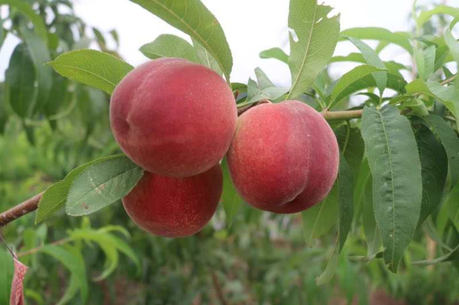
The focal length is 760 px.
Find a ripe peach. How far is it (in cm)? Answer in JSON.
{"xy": [173, 116], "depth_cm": 43.0}
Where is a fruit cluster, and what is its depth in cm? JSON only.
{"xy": [199, 139], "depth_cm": 43.7}
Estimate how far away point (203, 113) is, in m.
0.438
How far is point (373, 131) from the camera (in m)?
0.495
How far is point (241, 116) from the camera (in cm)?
48.0
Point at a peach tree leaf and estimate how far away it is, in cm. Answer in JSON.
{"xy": [393, 179], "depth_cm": 47.7}
